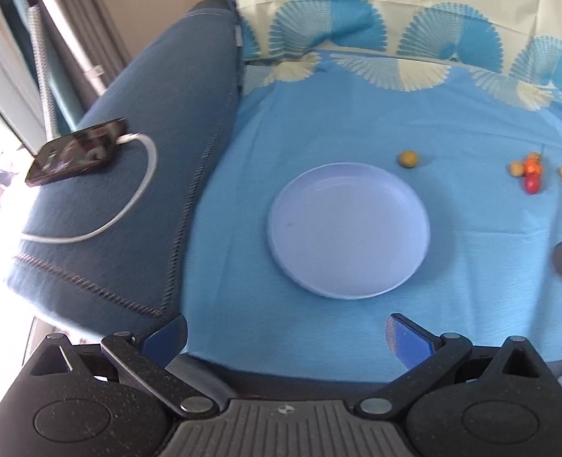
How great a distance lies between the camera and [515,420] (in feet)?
0.13

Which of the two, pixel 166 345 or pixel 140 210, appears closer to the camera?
pixel 166 345

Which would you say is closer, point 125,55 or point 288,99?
point 288,99

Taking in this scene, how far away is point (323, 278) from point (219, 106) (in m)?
0.33

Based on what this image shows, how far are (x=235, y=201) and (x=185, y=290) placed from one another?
14.2cm

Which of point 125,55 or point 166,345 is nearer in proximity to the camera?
point 166,345

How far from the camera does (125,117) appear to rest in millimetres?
327

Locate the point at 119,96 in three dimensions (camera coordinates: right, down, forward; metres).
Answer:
(-0.225, -0.186, 0.354)

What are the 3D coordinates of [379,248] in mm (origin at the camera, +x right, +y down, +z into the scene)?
(115, 22, 344)

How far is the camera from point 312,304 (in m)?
0.32

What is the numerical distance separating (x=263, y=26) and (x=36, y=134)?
2.614ft

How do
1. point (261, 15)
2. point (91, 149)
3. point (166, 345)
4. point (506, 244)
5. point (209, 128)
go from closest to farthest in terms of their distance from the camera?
point (166, 345), point (91, 149), point (506, 244), point (209, 128), point (261, 15)

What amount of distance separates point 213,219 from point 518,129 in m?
0.56

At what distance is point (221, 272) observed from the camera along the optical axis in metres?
0.35

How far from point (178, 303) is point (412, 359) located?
273 millimetres

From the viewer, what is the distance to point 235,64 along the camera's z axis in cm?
54.0

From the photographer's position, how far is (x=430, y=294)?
0.31 m

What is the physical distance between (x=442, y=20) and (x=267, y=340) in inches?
26.63

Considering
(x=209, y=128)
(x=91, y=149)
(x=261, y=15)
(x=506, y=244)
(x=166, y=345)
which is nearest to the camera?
(x=166, y=345)

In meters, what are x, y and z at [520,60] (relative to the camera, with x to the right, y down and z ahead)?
(0.550, -0.401, 0.461)

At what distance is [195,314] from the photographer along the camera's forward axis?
30.2 centimetres

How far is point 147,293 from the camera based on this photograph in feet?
0.94

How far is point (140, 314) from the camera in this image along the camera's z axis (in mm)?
270
